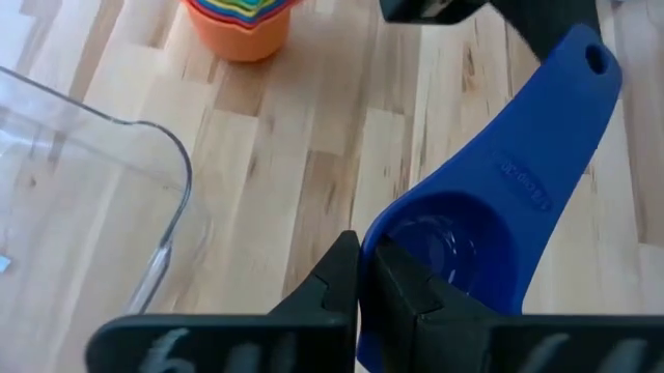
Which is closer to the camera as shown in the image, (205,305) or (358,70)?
(205,305)

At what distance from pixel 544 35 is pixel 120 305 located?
11.09 inches

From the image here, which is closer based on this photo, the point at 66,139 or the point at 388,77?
the point at 66,139

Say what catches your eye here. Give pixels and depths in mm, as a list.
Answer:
- blue cup (488, 222): 109 mm

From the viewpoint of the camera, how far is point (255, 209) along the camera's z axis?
0.259m

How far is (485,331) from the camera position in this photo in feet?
0.124

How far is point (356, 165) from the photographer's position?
11.07 inches

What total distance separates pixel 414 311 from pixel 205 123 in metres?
0.252

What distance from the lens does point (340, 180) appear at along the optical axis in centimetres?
27.6

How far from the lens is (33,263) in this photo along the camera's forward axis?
22.6 centimetres

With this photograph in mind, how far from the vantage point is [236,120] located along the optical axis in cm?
27.5

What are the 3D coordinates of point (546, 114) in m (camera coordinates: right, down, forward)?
(0.071, -0.025, 0.111)

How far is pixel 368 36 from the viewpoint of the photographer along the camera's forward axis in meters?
0.316

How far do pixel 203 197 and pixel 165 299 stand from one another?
7.7 cm

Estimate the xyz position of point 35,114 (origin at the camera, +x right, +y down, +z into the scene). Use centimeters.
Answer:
(-22.5, -5.6, 25.0)

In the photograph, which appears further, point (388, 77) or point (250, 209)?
point (388, 77)

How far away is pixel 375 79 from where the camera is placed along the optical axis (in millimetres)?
305
